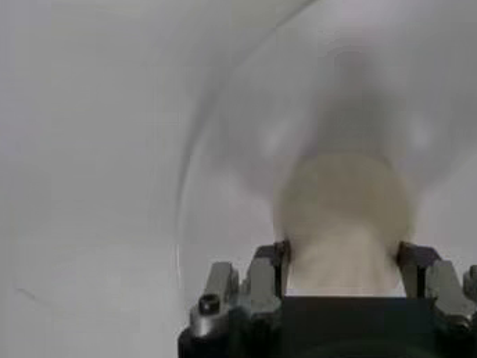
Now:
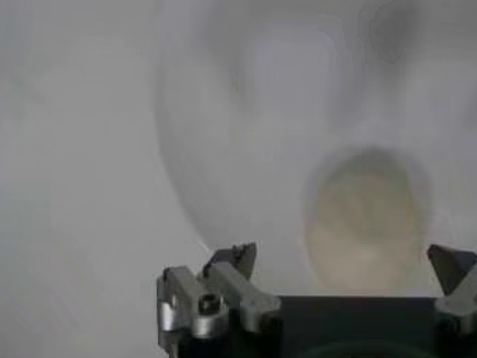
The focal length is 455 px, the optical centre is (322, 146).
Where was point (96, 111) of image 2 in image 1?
[116, 312]
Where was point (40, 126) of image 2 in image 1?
[52, 340]
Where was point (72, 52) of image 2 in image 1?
[84, 247]
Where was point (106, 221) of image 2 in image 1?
out of view
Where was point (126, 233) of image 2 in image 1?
out of view
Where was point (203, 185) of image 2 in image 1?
out of view
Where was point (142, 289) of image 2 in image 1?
out of view
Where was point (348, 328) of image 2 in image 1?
on the gripper
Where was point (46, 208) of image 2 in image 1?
out of view
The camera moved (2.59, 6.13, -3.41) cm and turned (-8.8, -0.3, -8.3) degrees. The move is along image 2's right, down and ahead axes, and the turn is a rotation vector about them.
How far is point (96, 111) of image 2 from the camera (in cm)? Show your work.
Same point in image 1: (116, 312)
Lens distortion: small
Without the rotation = (116, 312) rotated by (8.8, 0.3, 8.3) degrees = (111, 207)
Parallax in y = 207 - 111 = 96 px
Pixels from centre = 207 - 146 = 61 px
Depth = (focal length * move down - pixels from centre * move ahead) / parallax = (455 * 6.13 - 61 * (-3.41)) / 96 = (2789.15 - (-208.01)) / 96 = 2997.16 / 96 = 31.2 cm
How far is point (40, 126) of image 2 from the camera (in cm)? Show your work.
Same point in image 1: (52, 340)
Lens distortion: small
Without the rotation = (52, 340) rotated by (8.8, 0.3, 8.3) degrees = (48, 224)
Parallax in y = 224 - 126 = 98 px
Pixels from centre = 224 - 146 = 78 px
Depth = (focal length * move down - pixels from centre * move ahead) / parallax = (455 * 6.13 - 78 * (-3.41)) / 98 = (2789.15 - (-265.98)) / 98 = 3055.13 / 98 = 31.2 cm
